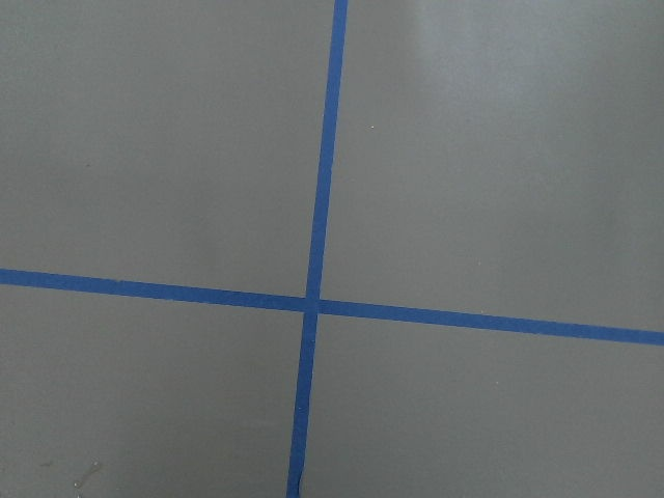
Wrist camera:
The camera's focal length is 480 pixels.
Pixel (51, 353) sits 12.6 in from the camera.
Pixel (268, 265) is at a depth of 13.4 in.
The camera is separated from pixel (22, 288) by 12.8 in.
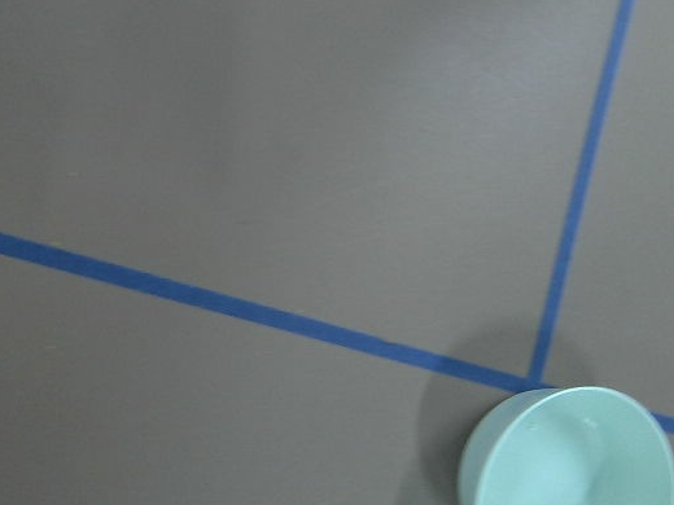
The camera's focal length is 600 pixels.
Pixel (307, 306) sits 12.3 in from the camera.
Pixel (521, 137) is at a depth of 13.6 in.
The camera is separated from pixel (58, 62) by 11.2 in.
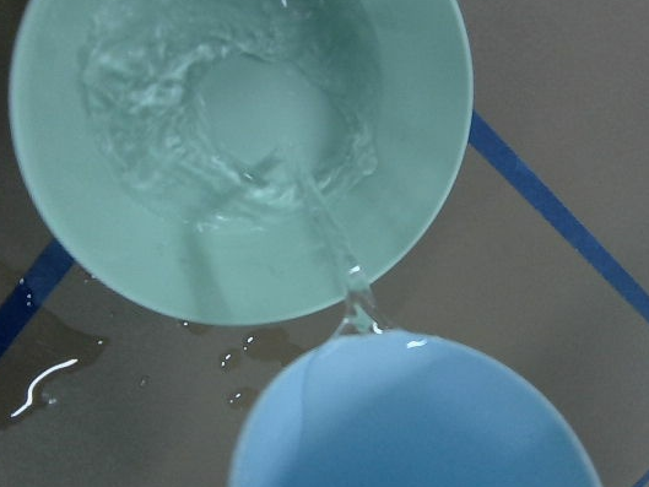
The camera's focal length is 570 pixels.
Pixel (257, 0) sits 6.7 in from the camera.
Pixel (509, 243) is at a depth of 9.7 in.
The camera is separated from pixel (285, 68) by 7.2 in.
